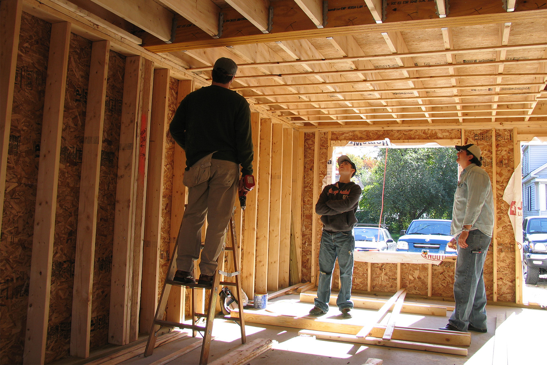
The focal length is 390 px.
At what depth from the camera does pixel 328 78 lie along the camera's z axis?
4512 millimetres

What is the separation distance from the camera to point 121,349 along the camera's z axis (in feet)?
10.7

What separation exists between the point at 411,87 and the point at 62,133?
3.97 metres

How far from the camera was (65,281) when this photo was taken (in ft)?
10.2

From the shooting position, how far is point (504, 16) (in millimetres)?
2766

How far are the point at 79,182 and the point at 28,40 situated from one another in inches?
44.5

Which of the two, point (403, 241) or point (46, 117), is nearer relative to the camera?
point (46, 117)

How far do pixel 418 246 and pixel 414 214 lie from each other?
40.8ft

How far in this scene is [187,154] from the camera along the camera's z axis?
2.79m

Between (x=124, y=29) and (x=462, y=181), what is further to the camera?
(x=462, y=181)

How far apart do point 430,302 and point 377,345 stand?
109 inches

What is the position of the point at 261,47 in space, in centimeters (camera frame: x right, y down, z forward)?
(-12, -140, 402)

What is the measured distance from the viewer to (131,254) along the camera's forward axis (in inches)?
137

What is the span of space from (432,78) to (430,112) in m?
1.84

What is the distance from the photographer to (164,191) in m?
4.11

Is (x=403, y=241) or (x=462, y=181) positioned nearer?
(x=462, y=181)

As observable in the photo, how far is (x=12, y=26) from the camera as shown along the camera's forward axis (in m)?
2.52

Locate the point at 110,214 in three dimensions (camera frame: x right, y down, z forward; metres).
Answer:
(-1.49, 0.29, 3.54)

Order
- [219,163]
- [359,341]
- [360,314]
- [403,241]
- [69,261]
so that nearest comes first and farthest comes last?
[219,163], [69,261], [359,341], [360,314], [403,241]

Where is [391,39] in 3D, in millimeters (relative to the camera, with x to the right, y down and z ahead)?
(1044, -1271, 3432)

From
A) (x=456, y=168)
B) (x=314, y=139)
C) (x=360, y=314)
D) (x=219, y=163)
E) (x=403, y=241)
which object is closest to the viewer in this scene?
(x=219, y=163)

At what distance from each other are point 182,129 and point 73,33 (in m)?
1.25

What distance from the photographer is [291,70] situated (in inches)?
178
